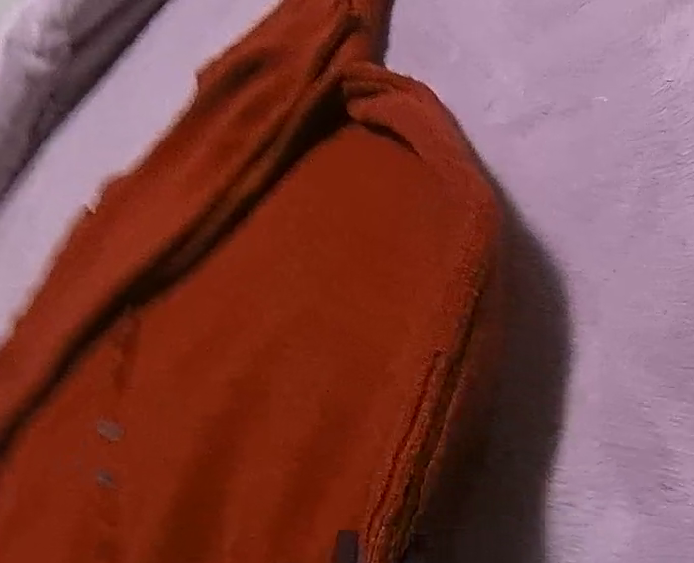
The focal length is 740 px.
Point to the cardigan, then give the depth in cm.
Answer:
[247, 340], 31.2 cm

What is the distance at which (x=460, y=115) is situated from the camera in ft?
0.95

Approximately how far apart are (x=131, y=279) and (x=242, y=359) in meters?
0.15

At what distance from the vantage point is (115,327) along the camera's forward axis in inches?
16.86

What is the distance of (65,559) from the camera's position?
333mm

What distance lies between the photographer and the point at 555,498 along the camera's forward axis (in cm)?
16.0

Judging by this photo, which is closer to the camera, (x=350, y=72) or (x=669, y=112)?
(x=669, y=112)

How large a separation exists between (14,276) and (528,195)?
0.67 m

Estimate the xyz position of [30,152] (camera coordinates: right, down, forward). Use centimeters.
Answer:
(-47.9, -20.6, 104.1)

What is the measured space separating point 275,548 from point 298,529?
1.4cm

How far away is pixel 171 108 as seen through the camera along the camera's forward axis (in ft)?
2.03

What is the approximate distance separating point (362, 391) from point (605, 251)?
0.317 feet

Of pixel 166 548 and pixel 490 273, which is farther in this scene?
pixel 166 548

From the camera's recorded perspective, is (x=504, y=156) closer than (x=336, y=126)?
Yes

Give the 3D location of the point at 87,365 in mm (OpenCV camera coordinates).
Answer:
(-160, 49, 433)

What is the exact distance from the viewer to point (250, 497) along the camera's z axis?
257 millimetres

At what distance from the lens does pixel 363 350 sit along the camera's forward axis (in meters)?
0.26

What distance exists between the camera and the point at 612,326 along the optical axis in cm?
17.4
